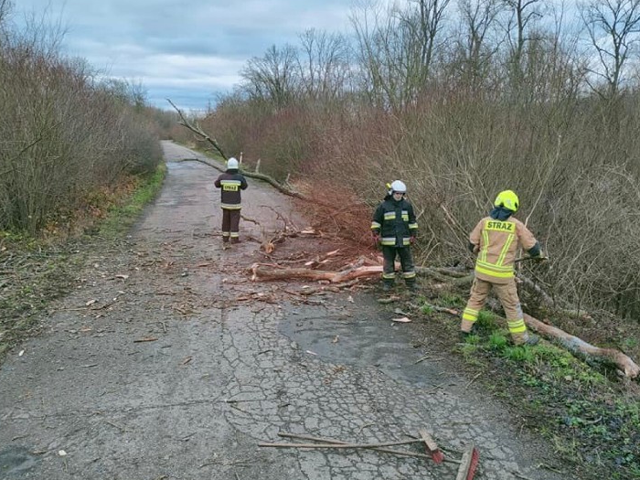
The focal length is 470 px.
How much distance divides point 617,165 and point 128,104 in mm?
27253

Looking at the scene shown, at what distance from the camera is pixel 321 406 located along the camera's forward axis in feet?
13.4

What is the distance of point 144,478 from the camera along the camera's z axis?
10.3 feet

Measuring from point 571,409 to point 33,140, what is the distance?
1058cm

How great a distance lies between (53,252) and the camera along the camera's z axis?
8.98 m

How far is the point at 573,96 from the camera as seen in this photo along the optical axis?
10.0m

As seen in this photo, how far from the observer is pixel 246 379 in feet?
14.8

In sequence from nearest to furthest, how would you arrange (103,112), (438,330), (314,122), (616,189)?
(438,330)
(616,189)
(103,112)
(314,122)

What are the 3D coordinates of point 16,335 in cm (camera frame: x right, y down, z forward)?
(-353, 111, 542)

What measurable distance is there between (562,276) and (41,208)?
35.2 ft

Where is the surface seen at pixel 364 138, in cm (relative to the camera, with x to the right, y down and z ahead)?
(119, -274, 1267)

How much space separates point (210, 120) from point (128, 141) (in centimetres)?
2592

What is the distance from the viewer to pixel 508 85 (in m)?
10.3

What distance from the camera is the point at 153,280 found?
7669 mm

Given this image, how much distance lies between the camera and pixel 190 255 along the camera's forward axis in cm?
931

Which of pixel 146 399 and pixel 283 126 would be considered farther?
pixel 283 126

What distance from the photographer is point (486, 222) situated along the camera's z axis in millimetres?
5558

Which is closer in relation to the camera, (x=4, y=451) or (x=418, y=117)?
(x=4, y=451)

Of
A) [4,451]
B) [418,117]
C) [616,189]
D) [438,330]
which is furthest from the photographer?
[418,117]

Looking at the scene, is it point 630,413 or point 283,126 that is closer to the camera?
point 630,413

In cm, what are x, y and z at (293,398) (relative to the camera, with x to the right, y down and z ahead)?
(-24, 141, 421)

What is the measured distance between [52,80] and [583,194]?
1146 centimetres

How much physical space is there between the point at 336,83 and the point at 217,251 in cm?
1525
